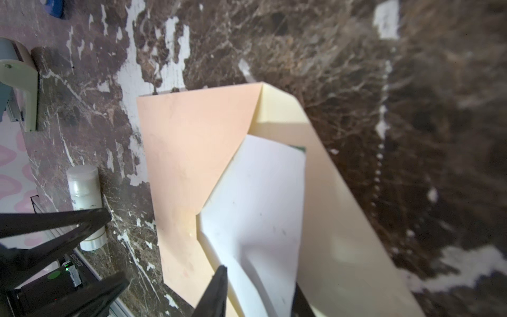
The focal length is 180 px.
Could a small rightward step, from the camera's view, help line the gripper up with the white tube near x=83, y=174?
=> no
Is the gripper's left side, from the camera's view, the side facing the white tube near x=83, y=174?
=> yes
